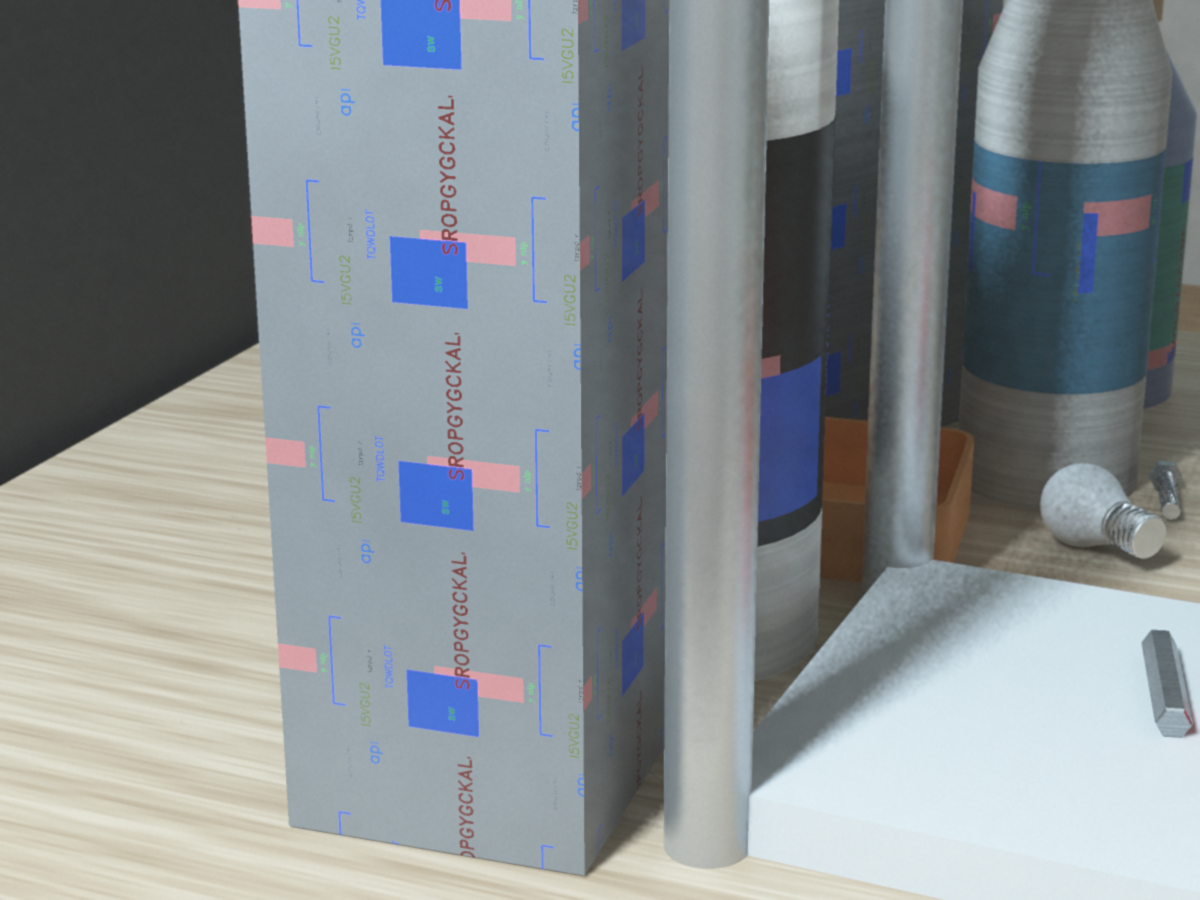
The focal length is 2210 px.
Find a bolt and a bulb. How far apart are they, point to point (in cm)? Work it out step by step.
Bolt: at (1167, 487), depth ≈ 71.8 cm
Bulb: at (1098, 512), depth ≈ 67.3 cm
Offset in the image plane ≈ 3.3 cm
Depth offset = 71.8 - 67.3 = 4.5 cm
Total distance = sqrt(offset in the image plane^2 + depth offset^2) = sqrt(3.3^2 + 4.5^2) = 5.6 cm
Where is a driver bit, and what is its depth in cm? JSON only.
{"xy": [1166, 684], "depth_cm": 54.9}
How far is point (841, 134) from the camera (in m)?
0.71
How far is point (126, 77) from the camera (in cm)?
80.0
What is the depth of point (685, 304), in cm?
46.9
